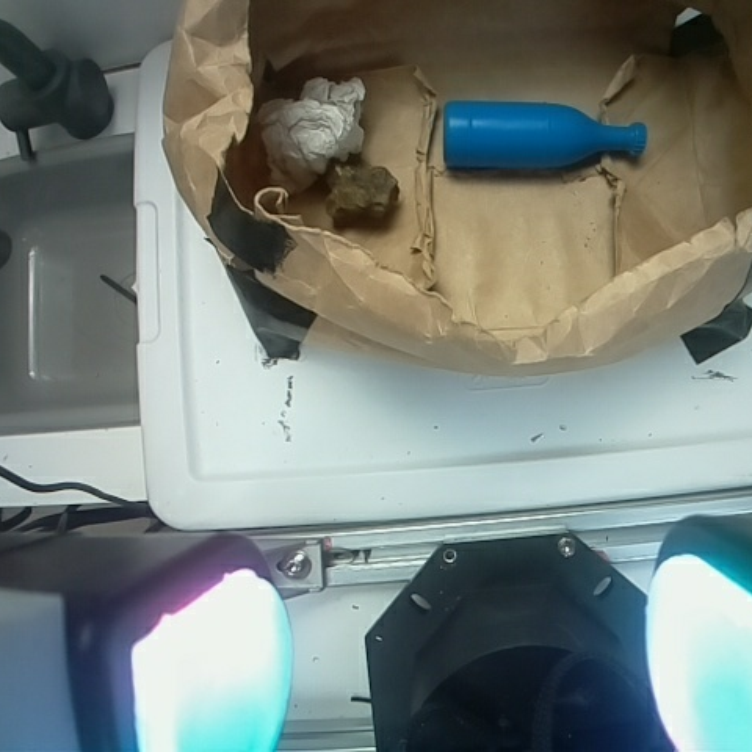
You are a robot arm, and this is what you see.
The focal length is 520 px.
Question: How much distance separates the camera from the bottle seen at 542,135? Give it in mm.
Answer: 266 mm

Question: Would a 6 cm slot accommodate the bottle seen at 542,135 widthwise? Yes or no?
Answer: Yes

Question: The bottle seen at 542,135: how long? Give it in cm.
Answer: 11.0 cm

